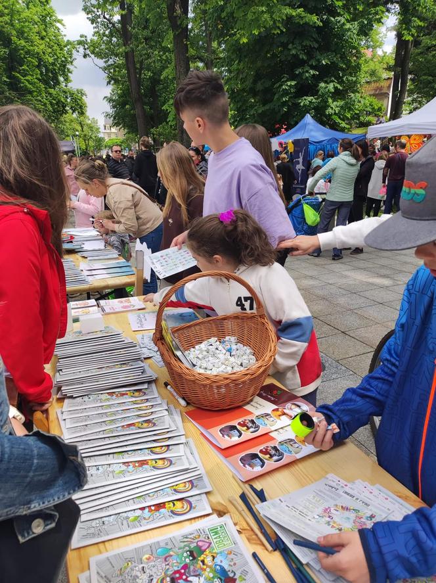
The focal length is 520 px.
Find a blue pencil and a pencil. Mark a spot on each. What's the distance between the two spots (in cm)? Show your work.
Blue pencil: pixel (314, 547), depth ≈ 87.6 cm
Pencil: pixel (249, 522), depth ≈ 95.8 cm
Offset across the image ≈ 10.4 cm
Depth offset = 95.8 - 87.6 = 8.2 cm
Straight-line distance = √(offset across the image² + depth offset²) = √(10.4² + 8.2²) = 13.2 cm
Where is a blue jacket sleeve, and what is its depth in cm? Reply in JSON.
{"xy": [370, 384], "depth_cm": 116.6}
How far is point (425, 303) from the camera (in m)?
1.062
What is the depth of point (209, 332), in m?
1.483
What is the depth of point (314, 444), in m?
1.115
